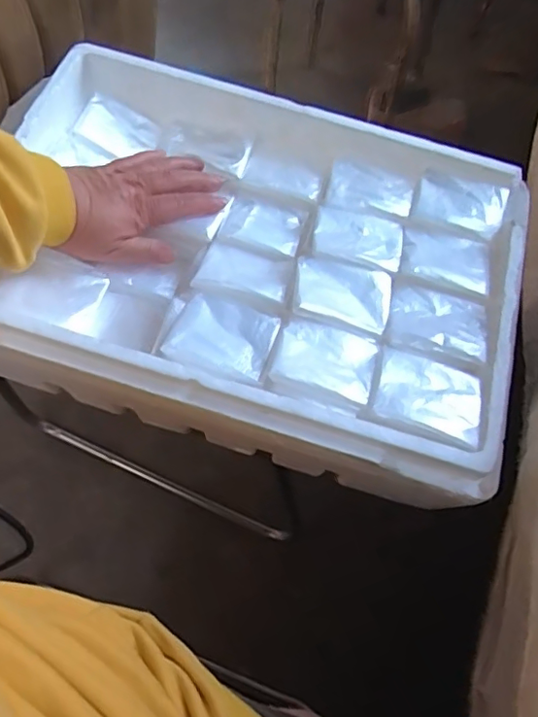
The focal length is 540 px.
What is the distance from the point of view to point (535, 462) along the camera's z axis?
402 mm

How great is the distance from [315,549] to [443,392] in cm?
49.6

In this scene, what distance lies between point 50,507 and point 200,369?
2.025ft

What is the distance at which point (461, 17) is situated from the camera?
1350mm

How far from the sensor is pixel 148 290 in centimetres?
47.7

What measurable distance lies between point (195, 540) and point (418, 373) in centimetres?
57.4

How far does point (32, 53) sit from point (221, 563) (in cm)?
71.7

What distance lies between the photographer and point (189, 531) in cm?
87.0

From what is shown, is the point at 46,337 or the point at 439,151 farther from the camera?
the point at 439,151

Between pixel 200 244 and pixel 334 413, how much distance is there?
20.2 centimetres

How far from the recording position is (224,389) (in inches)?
15.77

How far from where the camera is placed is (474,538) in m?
0.747

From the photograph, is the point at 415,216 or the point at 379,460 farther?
the point at 415,216

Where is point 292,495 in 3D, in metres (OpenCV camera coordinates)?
(0.040, 0.232, 0.921)

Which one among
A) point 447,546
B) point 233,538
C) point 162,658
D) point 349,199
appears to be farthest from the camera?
point 233,538

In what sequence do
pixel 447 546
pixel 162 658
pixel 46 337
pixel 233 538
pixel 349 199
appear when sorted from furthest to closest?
pixel 233 538 → pixel 447 546 → pixel 349 199 → pixel 46 337 → pixel 162 658

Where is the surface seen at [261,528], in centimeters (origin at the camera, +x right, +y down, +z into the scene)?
(-1.2, 27.1, 86.8)

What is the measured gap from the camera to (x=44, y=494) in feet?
2.923

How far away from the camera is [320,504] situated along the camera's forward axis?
3.004 feet

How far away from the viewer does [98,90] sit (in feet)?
1.710

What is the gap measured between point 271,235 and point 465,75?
3.731 feet

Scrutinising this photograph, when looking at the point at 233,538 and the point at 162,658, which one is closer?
the point at 162,658

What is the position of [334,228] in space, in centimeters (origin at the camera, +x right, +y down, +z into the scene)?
(6.0, -11.8, 49.4)
